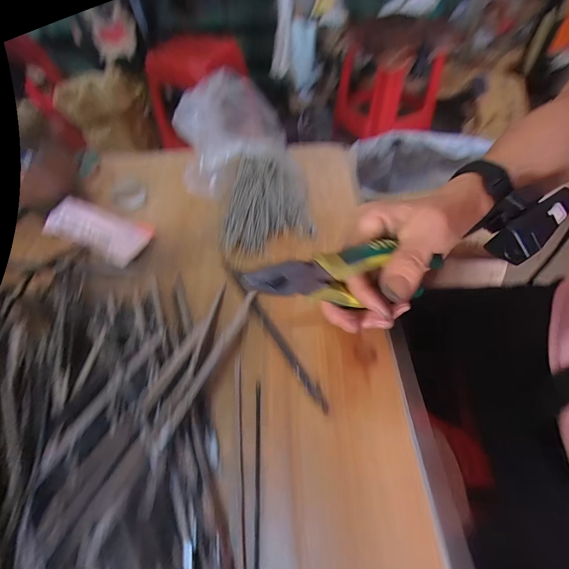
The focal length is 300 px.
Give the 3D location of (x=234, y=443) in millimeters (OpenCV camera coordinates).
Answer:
(-38, 120, 225)

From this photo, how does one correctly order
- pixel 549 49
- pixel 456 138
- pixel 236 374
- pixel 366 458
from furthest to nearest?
1. pixel 549 49
2. pixel 456 138
3. pixel 236 374
4. pixel 366 458

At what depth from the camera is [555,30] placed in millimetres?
1489

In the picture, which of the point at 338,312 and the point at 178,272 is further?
the point at 178,272

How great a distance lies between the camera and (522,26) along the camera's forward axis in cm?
154.4

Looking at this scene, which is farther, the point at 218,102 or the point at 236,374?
the point at 218,102

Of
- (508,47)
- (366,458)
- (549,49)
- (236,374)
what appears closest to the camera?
(366,458)

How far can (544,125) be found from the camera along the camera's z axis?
0.924ft

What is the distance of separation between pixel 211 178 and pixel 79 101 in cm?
127.6

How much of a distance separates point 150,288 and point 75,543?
0.664 feet

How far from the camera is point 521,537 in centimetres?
30.5

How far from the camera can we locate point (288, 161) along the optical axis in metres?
0.381

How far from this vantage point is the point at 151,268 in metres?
0.318

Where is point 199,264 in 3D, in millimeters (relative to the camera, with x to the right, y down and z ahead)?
(-91, -21, 317)

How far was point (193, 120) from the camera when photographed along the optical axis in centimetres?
37.4

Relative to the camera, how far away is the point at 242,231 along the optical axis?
331 millimetres

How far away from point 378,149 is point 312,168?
1.161 feet

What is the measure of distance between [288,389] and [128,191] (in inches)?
13.39

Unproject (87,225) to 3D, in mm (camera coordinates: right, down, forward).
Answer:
(-220, -65, 331)

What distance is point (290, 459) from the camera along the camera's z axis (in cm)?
21.9

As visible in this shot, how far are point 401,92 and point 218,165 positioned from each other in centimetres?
141.6

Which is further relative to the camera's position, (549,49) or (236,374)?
(549,49)

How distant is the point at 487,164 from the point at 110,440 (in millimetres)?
353
